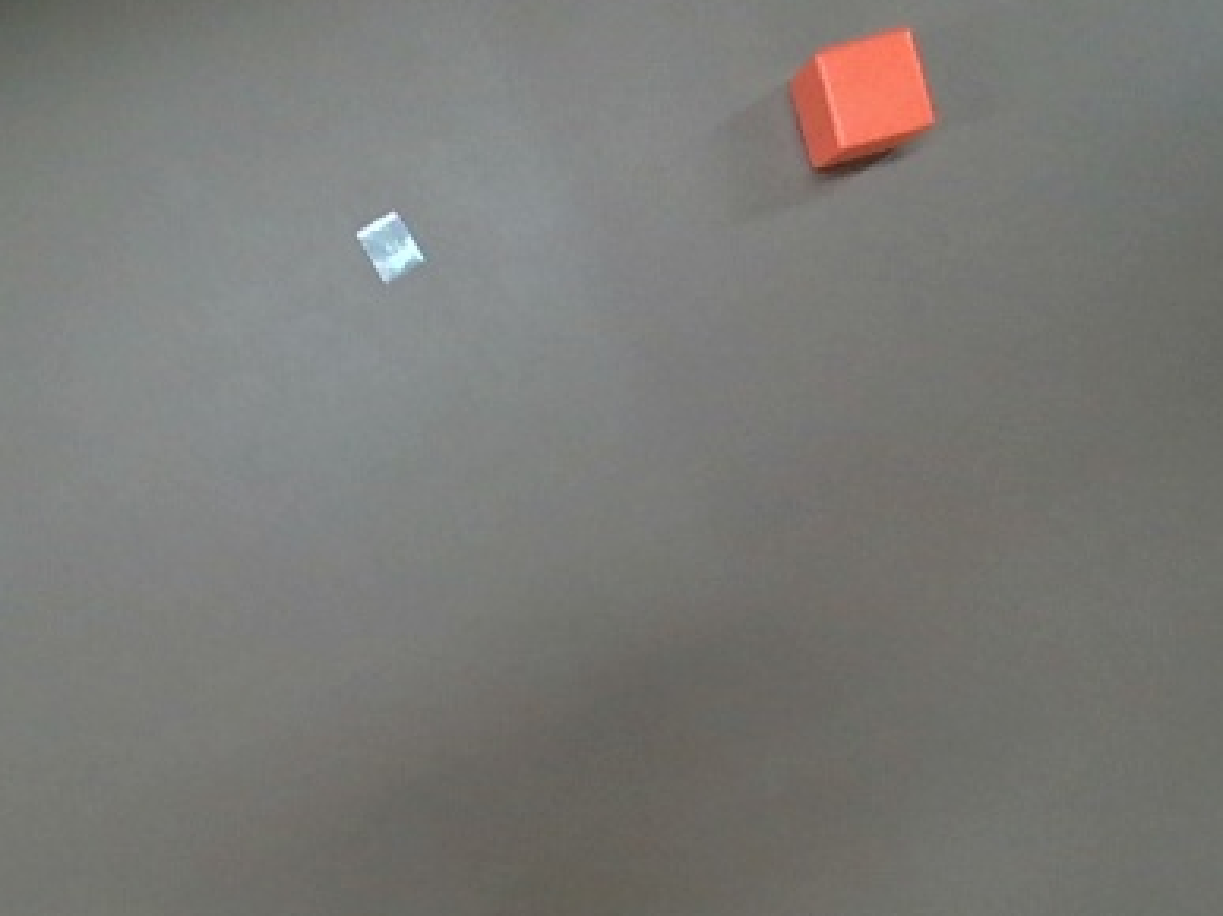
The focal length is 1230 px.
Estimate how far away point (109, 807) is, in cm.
64.1
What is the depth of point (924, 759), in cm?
65.6
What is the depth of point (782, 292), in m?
0.641
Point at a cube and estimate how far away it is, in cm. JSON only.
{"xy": [861, 90], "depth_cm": 59.2}
